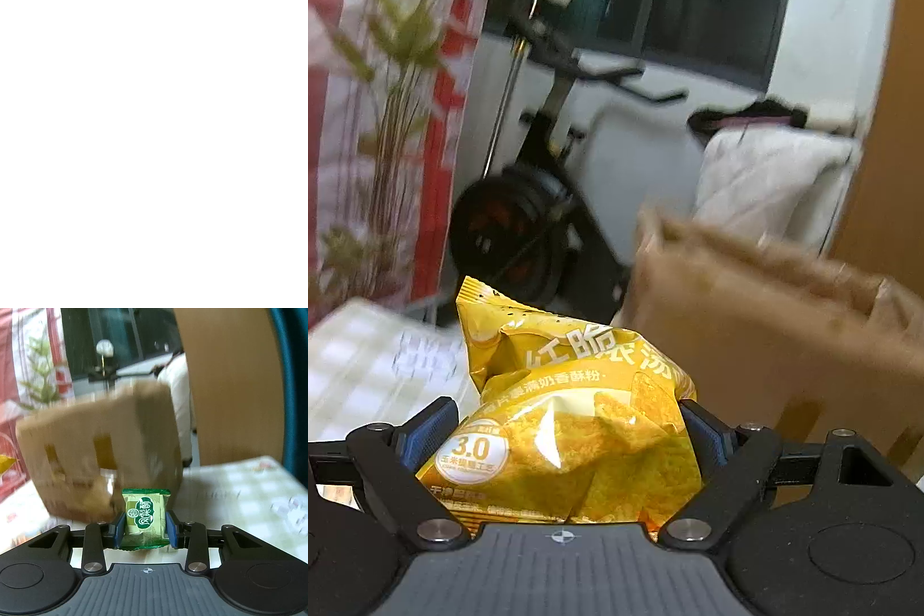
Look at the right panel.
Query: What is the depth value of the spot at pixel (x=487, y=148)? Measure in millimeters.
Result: 1312 mm.
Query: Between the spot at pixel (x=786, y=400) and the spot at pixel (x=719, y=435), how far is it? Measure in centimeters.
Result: 16.2 cm.
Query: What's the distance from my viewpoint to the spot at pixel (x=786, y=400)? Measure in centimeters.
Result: 24.1 cm.
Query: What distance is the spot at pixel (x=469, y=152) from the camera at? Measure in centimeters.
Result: 128.2 cm.
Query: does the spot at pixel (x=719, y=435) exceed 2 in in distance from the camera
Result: Yes.
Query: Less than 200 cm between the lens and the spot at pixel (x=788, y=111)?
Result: Yes.
